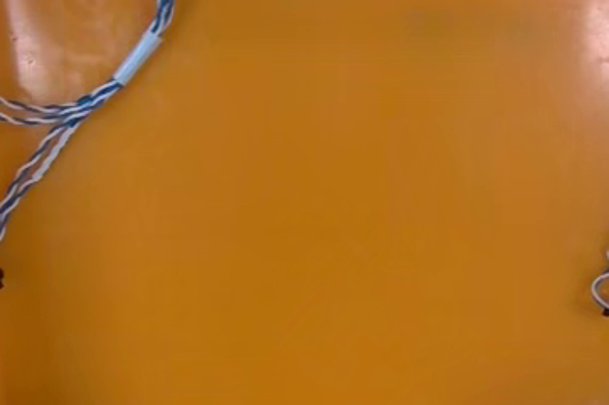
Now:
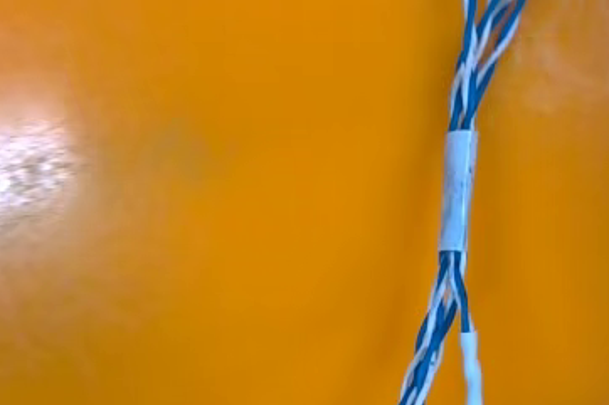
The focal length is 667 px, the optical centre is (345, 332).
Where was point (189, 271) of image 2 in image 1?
[495, 95]
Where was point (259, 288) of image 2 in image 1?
[527, 115]
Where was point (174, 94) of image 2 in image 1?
[521, 1]
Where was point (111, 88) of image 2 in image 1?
out of view
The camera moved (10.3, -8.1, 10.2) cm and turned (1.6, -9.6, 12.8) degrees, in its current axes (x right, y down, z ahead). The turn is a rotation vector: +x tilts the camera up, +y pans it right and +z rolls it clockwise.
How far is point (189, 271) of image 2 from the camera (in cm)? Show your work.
In image 1: (495, 95)
Lens distortion: small
Corrected for the turn = (495, 95) rotated by (-1.6, 9.6, -12.8) degrees = (557, 64)
Parallax in x = 557 - 189 = 368 px
Pixels from centre = 557 - 345 = 212 px
Depth = (focal length × move right - pixels from centre × move ahead) / parallax = (667 × 10.3 - 212 × 10.2) / 368 = (6870.1 - 2162.4) / 368 = 4707.7 / 368 = 12.8 cm
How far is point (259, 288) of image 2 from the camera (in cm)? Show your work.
In image 1: (527, 115)
Lens distortion: small
Corrected for the turn = (527, 115) rotated by (-1.6, 9.6, -12.8) degrees = (596, 75)
Parallax in x = 596 - 259 = 337 px
Pixels from centre = 596 - 345 = 251 px
Depth = (focal length × move right - pixels from centre × move ahead) / parallax = (667 × 10.3 - 251 × 10.2) / 337 = (6870.1 - 2560.2) / 337 = 4309.9 / 337 = 12.8 cm
